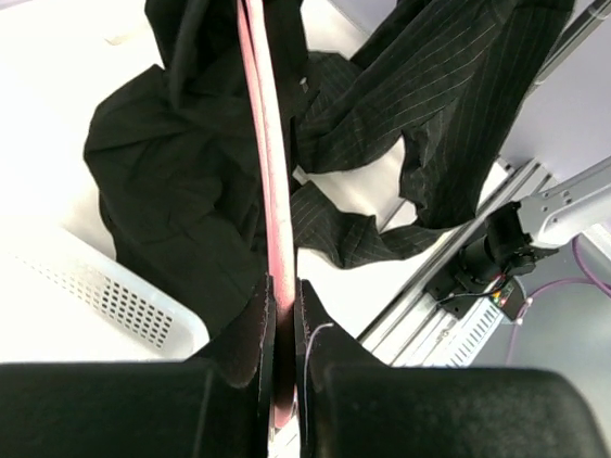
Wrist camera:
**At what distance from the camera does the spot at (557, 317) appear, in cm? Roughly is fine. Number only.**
69

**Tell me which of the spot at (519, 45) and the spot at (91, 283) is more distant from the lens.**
spot at (91, 283)

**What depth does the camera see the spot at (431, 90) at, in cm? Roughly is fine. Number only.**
37

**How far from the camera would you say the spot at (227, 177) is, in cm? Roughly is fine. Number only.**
38

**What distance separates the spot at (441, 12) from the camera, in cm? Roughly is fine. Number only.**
36

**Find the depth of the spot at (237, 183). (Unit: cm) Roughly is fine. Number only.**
39

